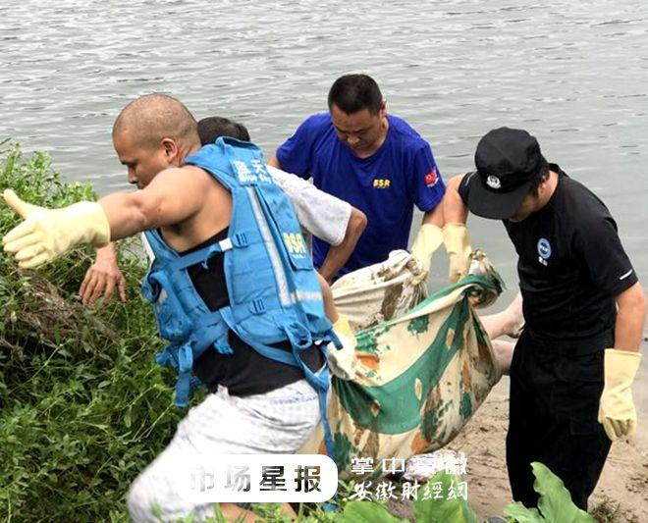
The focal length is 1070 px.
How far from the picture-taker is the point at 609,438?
13.6 feet

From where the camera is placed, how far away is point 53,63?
13.7m

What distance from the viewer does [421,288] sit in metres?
4.59

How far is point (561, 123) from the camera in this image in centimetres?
1141

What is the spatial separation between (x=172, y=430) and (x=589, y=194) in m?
1.86

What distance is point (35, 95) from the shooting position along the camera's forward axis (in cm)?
1241

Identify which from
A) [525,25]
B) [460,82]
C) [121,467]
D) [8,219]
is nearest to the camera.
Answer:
[121,467]

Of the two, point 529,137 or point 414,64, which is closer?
point 529,137

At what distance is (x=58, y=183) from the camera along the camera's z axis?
5.33 metres

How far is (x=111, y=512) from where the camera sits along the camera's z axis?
3568mm

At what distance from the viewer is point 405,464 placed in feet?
15.1

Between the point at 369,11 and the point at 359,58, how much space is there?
3.22 meters

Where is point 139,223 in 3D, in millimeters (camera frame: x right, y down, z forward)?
(-491, -102, 2859)

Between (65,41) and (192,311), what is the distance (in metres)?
12.4

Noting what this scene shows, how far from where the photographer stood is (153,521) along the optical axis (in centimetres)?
315

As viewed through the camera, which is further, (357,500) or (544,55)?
(544,55)

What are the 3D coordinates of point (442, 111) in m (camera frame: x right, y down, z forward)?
(1.29, -1.64, 11.68)

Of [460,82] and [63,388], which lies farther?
[460,82]

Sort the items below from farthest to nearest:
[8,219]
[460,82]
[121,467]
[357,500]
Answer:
1. [460,82]
2. [8,219]
3. [121,467]
4. [357,500]

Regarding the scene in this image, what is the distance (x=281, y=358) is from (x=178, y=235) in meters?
0.49

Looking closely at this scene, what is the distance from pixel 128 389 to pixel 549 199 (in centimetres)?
179

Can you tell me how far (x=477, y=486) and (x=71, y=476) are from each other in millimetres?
2131

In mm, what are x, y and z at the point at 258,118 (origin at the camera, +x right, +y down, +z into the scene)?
(-694, -1523, 11391)
